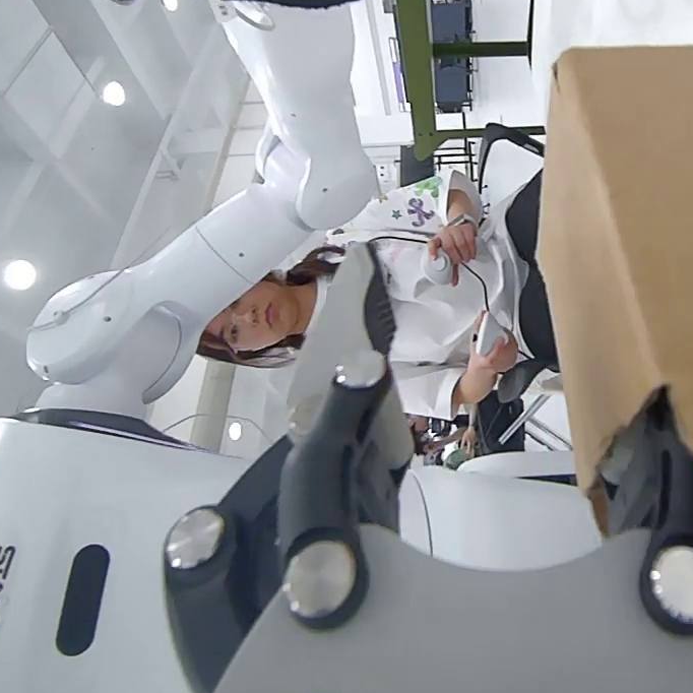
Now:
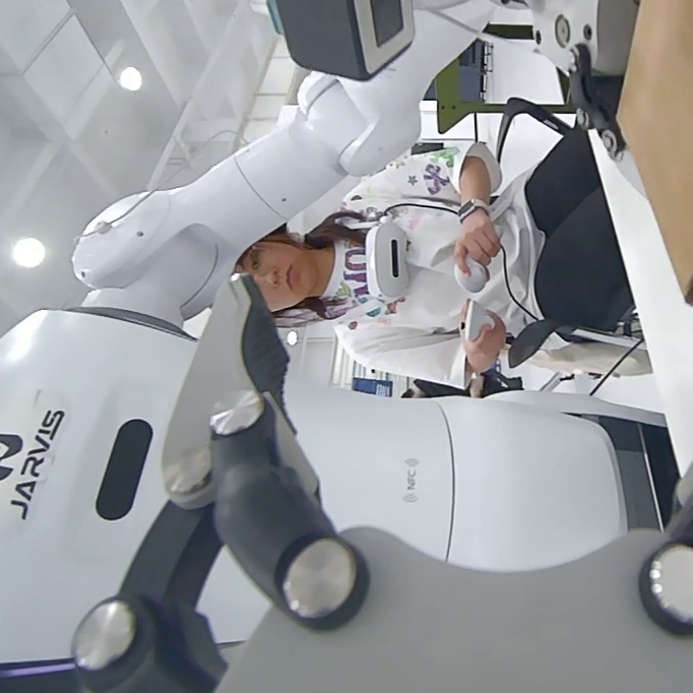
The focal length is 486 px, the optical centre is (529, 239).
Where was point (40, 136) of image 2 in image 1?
[24, 156]
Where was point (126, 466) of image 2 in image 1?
[84, 597]
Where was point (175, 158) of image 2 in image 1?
[163, 171]
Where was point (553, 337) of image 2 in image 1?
[544, 372]
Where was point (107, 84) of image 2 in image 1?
[90, 101]
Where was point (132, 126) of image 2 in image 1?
[118, 141]
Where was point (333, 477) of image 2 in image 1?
hidden
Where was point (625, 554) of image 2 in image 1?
on the gripper
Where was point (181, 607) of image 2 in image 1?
on the gripper
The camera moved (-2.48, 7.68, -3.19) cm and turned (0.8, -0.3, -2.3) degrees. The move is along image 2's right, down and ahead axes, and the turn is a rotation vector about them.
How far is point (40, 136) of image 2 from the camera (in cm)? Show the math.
Match in image 1: (24, 156)
Lens distortion: too large to triangulate
Depth ≈ 388.8 cm
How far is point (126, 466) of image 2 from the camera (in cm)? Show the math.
Match in image 1: (84, 597)
Lens distortion: too large to triangulate
Depth ≈ 33.3 cm
